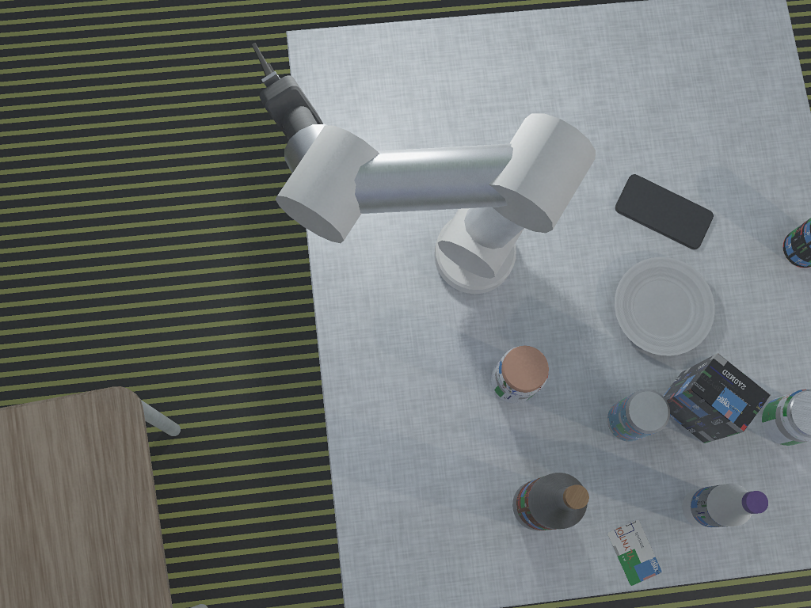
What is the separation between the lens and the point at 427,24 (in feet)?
5.824

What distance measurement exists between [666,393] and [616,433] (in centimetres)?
10.6

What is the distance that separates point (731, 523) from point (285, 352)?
1.100 m

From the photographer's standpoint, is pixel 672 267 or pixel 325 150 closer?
pixel 325 150

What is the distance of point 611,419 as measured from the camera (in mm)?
1602

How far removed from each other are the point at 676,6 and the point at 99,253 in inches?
51.80

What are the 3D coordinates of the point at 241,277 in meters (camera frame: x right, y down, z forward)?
(-0.363, -0.059, 2.303)

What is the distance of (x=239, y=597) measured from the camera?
2149mm

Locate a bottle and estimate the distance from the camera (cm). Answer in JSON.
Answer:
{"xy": [550, 502], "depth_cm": 137.8}

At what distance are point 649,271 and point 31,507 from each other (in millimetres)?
1090

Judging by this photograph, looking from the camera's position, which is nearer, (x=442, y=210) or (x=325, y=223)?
(x=325, y=223)

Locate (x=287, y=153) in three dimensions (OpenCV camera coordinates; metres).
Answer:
(-0.147, -0.187, 1.291)

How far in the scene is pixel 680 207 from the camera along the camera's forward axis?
1713 millimetres

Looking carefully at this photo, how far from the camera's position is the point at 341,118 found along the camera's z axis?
1730 mm

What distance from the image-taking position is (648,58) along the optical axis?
178.0 cm

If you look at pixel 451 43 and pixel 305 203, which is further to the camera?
pixel 451 43

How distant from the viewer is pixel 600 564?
1585 millimetres

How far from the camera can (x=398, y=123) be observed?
5.682 feet
